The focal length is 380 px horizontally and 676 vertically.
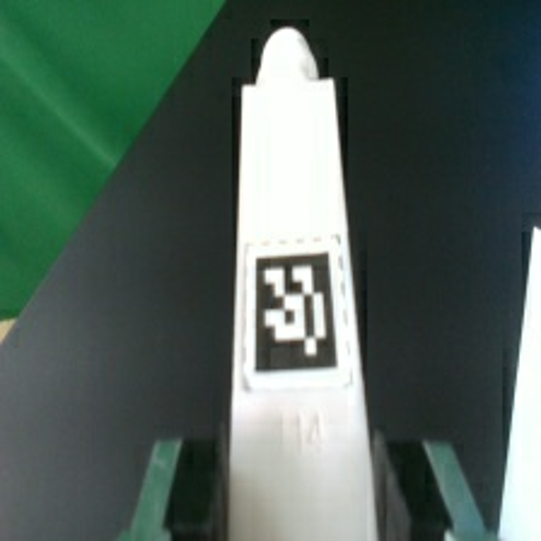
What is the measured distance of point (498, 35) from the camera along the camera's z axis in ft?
0.950

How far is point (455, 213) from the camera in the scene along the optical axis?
224mm

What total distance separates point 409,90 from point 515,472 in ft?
0.519

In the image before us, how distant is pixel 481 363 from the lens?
188mm

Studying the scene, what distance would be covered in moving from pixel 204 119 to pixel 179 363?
11.2 cm

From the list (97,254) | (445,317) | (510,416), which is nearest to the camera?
(510,416)

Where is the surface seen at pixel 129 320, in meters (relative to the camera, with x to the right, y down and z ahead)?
(-0.078, 0.016, 0.206)

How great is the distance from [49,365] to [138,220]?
2.60 inches

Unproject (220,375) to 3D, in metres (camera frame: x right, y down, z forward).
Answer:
(-0.027, 0.031, 0.190)

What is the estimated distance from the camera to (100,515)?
0.168m

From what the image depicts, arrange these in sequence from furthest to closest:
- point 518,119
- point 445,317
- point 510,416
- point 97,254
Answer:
point 518,119 → point 97,254 → point 445,317 → point 510,416

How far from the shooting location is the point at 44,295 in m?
0.214

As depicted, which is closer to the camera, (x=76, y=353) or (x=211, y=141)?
(x=76, y=353)

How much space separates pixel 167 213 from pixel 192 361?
65mm

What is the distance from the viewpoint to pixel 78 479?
0.571ft

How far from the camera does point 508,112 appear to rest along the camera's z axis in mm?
256

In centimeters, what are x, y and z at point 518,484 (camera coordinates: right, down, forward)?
(10.5, 5.3, 16.4)

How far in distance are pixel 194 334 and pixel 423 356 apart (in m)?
0.117

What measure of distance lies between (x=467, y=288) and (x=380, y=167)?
6.6cm

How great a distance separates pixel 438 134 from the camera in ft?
0.823

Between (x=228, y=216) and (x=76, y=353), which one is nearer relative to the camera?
(x=76, y=353)

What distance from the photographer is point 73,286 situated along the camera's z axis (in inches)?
8.50
